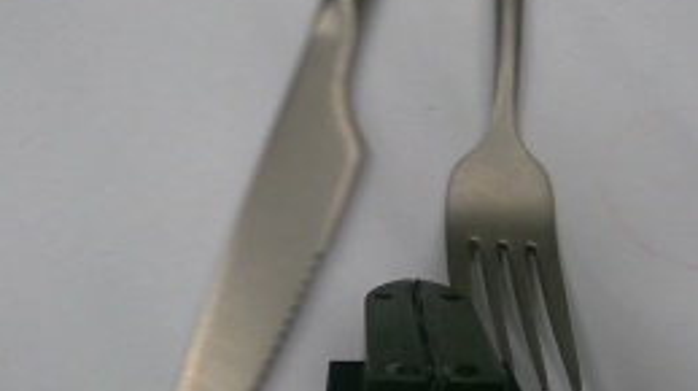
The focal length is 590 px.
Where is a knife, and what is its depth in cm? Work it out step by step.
Position in the image: (287, 222)
Edges: (239, 219), (324, 252)
Size in pixels = √((324 − 239)² + (252 − 219)²) = 91 px
Physical size ≈ 2.0 cm
Distance = focal length × physical size / size in pixels = 590 × 2.0 / 91 = 13.0 cm
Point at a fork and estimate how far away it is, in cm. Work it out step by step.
Position in the image: (502, 241)
Edges: (450, 187), (546, 173)
Size in pixels = √((546 − 450)² + (187 − 173)²) = 97 px
Physical size ≈ 2.1 cm
Distance = focal length × physical size / size in pixels = 590 × 2.1 / 97 = 12.8 cm
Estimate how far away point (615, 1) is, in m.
0.140
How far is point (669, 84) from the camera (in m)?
0.132
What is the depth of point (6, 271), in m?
0.129
